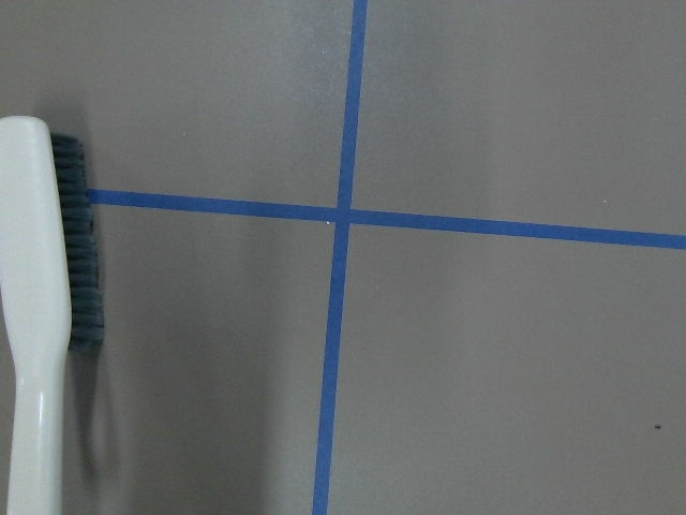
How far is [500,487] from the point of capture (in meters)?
0.34

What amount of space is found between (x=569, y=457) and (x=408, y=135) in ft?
0.82

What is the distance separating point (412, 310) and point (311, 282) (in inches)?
2.88

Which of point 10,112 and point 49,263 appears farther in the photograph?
point 10,112

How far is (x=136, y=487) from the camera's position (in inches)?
12.99

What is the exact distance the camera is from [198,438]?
334 mm

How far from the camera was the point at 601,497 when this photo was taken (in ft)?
1.11

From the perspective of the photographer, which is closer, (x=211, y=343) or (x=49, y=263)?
(x=49, y=263)

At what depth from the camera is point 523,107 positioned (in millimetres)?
360

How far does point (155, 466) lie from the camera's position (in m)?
0.33

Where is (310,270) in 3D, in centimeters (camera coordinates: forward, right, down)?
(34.7, -2.4, 1.0)

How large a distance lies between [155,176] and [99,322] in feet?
0.35

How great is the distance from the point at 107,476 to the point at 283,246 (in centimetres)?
19.3

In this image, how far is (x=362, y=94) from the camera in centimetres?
35.7

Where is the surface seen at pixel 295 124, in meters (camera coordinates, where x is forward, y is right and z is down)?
(0.354, -0.035, -0.093)

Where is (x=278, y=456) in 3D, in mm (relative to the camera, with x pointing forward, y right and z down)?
(335, -45, 136)

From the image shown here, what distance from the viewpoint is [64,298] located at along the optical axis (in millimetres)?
293

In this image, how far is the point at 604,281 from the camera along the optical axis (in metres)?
0.35

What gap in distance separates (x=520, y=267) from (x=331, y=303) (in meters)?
0.14

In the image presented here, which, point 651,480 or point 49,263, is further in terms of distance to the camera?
point 651,480

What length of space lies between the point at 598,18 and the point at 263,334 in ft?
1.11
